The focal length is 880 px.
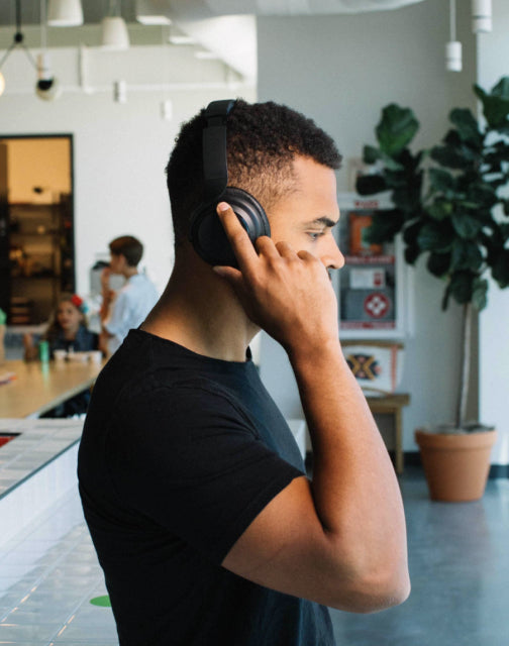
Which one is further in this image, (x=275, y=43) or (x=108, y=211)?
(x=108, y=211)

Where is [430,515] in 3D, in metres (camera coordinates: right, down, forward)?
(1.02, 1.11, 5.07)

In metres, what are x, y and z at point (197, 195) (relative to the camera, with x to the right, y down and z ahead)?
(-0.07, -0.15, 1.02)

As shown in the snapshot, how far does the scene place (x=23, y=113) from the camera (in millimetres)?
12195

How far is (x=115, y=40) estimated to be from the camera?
24.1 ft

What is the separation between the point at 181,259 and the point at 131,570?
1.17 ft

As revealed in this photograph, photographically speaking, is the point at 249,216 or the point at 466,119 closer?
the point at 249,216

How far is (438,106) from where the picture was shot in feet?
19.7

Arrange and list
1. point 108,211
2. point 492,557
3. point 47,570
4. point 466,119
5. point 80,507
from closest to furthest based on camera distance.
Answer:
point 47,570 → point 80,507 → point 492,557 → point 466,119 → point 108,211

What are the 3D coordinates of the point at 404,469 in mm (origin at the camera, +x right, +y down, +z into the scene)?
(1045, 1024, 6105)

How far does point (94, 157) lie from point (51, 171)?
1.12 m

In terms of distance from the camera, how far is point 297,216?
0.99 meters

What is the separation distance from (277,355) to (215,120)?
17.3ft

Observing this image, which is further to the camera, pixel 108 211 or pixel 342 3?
pixel 108 211

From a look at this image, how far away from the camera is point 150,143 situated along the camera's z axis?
1212 cm

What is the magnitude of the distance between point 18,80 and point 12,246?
271 centimetres

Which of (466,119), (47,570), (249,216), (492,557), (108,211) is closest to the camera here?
(249,216)

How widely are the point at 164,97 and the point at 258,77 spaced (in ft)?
21.0

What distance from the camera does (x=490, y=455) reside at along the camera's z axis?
549 cm

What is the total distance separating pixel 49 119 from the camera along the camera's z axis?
1221cm

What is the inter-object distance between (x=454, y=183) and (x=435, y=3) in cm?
157

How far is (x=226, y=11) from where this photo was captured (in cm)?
538

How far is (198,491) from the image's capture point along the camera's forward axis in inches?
31.9
